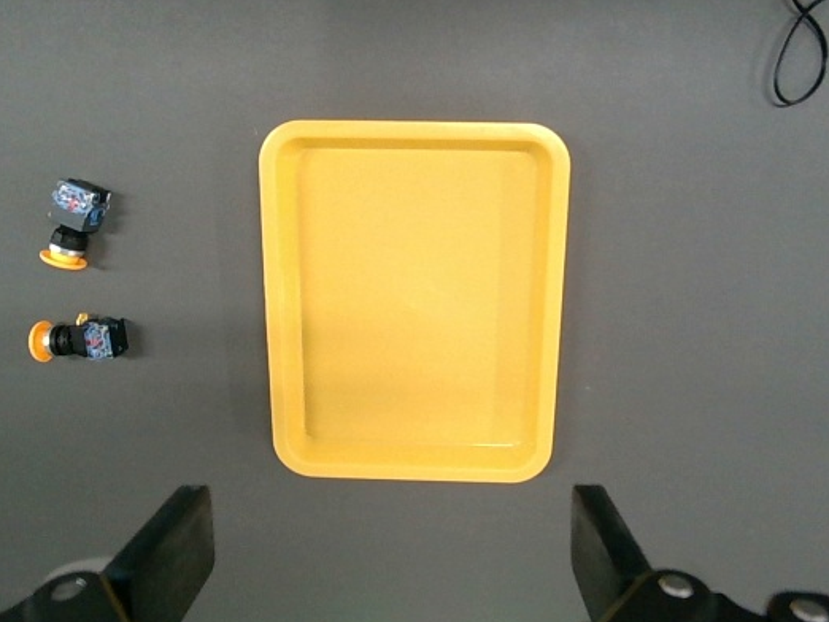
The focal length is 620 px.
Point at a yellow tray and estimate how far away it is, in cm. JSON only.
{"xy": [413, 234], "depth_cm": 56.2}
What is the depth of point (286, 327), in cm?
56.7
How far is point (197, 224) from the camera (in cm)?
57.2
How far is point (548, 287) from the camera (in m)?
0.550
